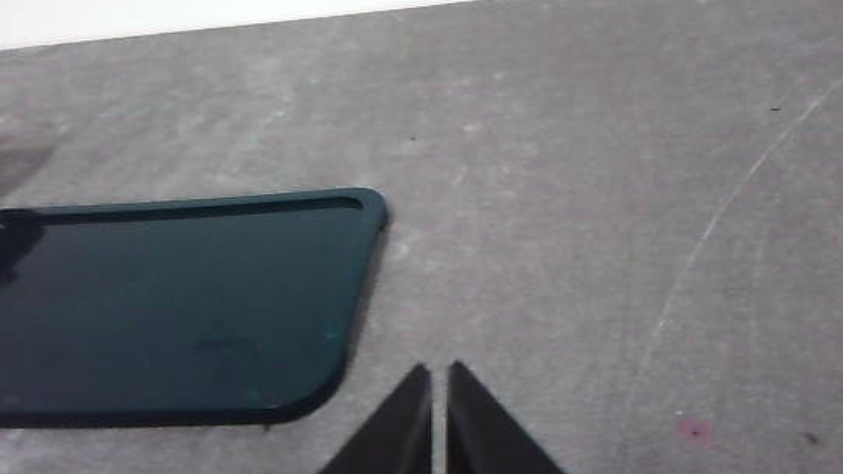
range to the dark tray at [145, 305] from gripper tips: 266 millimetres
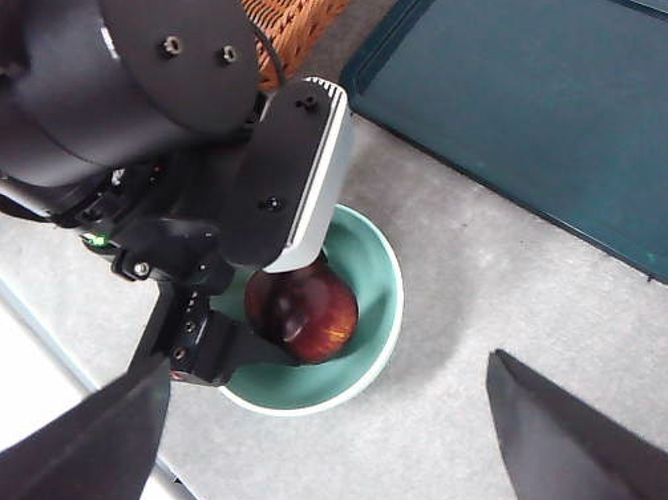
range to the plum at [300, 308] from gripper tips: 194 millimetres
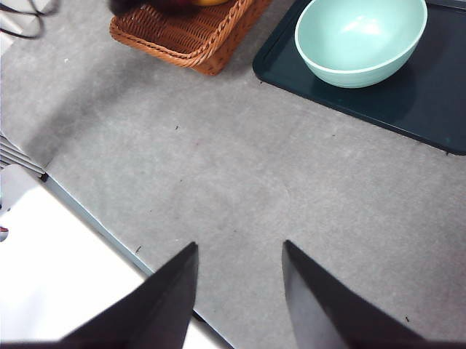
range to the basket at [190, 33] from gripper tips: 427 millimetres
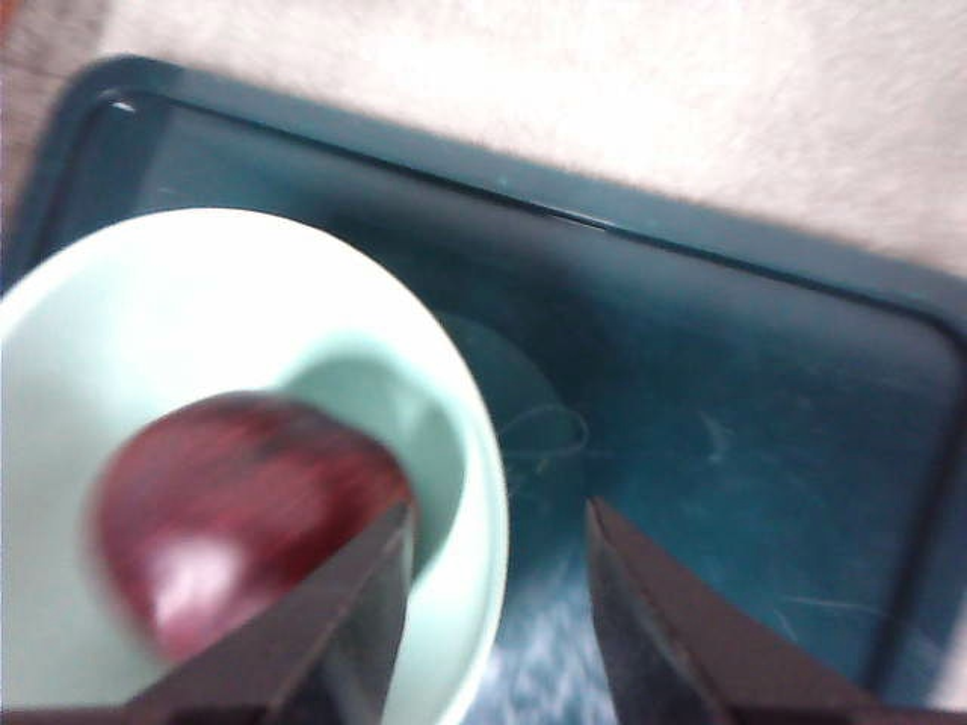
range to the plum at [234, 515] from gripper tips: 48 millimetres
